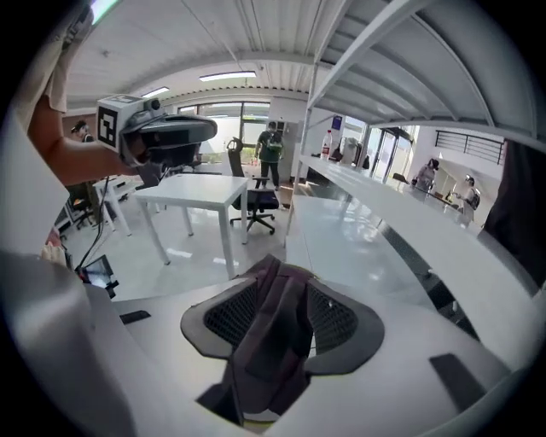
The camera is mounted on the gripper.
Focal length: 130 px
From where the camera stands, is the smaller white four-legged desk @ (192, 192) or the shiny pale floor @ (171, 248) closer?
smaller white four-legged desk
From the camera's point of view, is point (268, 101) or point (266, 250) farther away?
point (268, 101)
How far off is point (394, 251) from whoever took this picture? Answer in m.
0.60
What depth does the camera see the black swivel office chair @ (258, 206) at? Answer in m.
1.38
Point (229, 170) and point (328, 241): which one is nearer to the camera?
point (328, 241)
Find the real distance, not the image one, between the shiny pale floor @ (171, 248) and the black swivel office chair @ (258, 206). Answer in m.
1.11
